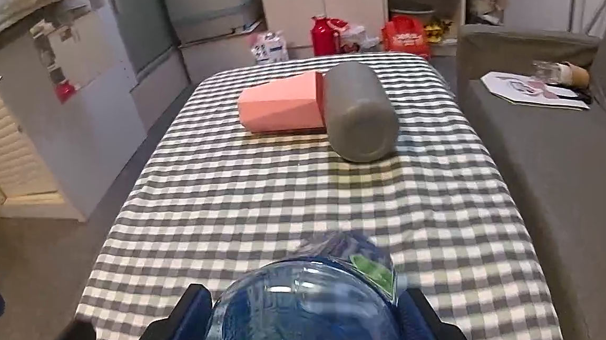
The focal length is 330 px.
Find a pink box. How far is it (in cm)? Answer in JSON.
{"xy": [286, 104], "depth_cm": 33.5}
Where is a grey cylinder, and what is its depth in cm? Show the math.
Position in the image: (362, 123)
Edges: (324, 119), (391, 104)
Span in pixels = sqrt((391 - 324)**2 + (119 - 104)**2) = 69 px
Physical span ~ 6.3 cm
Depth = focal length * physical span / span in pixels = 330 * 6.3 / 69 = 30.1 cm
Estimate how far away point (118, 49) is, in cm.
126.5
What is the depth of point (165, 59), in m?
1.69
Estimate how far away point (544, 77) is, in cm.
79.0
